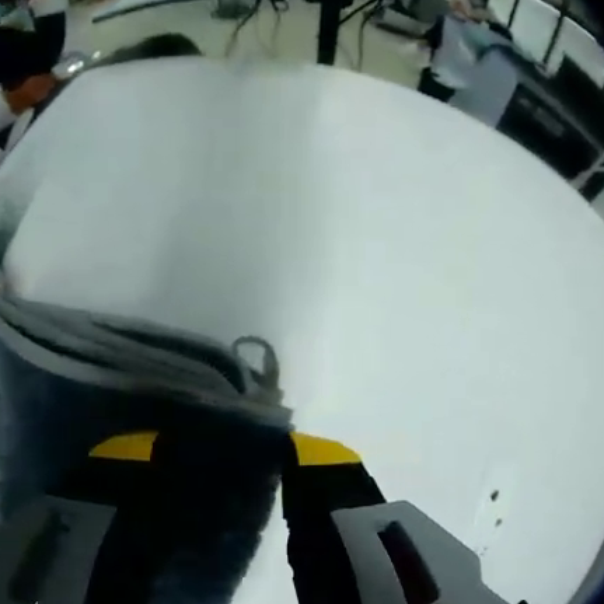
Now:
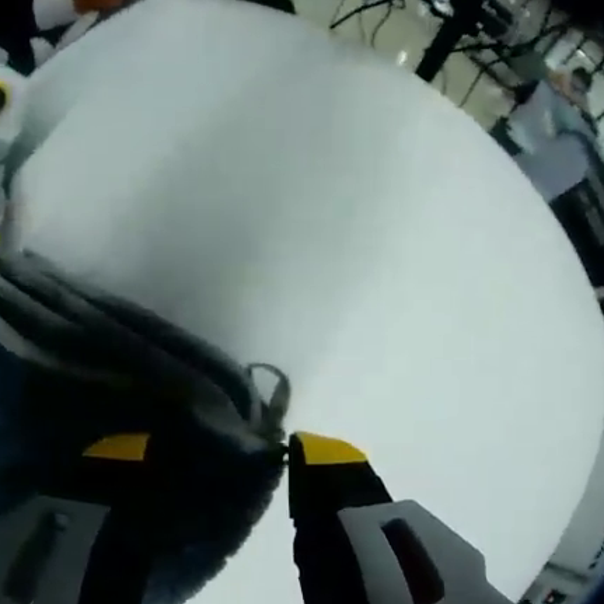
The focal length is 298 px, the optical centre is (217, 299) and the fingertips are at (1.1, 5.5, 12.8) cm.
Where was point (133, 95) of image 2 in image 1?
[80, 166]
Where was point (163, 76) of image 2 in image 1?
[100, 144]
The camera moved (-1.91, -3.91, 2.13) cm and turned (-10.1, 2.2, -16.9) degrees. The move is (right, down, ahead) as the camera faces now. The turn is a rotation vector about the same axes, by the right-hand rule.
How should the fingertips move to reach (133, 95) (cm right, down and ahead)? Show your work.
In image 1: (80, 166)
Lens distortion: too large to triangulate
Estimated depth ≈ 19.7 cm
Right of the camera ≈ -7.0 cm
Down from the camera ≈ -16.9 cm
From the fingertips = (right, down, depth) - fingertips = (-7.0, -16.9, 19.7) - (1.1, 5.5, 12.8) = (-8.1, -22.4, 6.9) cm
Would closing now pinch that exact spot? no
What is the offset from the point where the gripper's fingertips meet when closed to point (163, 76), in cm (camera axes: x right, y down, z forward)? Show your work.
In image 1: (100, 144)
Lens distortion: too large to triangulate
Estimated depth ≈ 20.3 cm
Right of the camera ≈ -4.8 cm
Down from the camera ≈ -19.5 cm
From the fingertips = (right, down, depth) - fingertips = (-4.8, -19.5, 20.3) - (1.1, 5.5, 12.8) = (-5.9, -25.0, 7.5) cm
Would closing now pinch that exact spot? no
